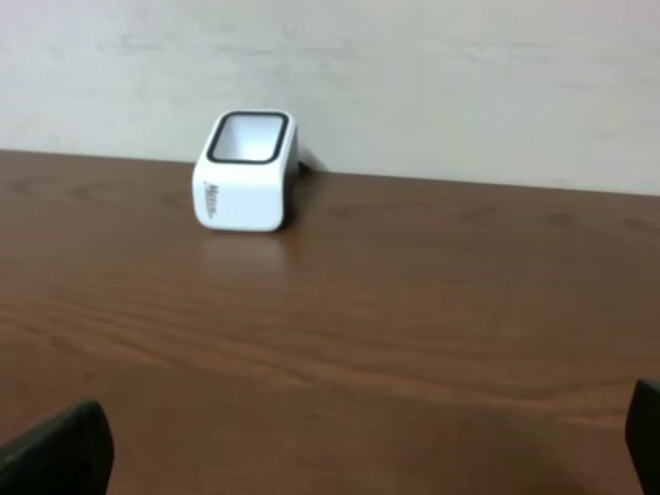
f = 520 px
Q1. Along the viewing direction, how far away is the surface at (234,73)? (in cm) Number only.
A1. 59.2

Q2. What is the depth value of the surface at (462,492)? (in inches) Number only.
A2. 10.2

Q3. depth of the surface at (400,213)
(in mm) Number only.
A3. 531

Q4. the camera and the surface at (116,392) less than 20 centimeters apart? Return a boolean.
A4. false

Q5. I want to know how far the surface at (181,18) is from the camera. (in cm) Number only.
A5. 57.6

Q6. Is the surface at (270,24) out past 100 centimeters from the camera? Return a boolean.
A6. false

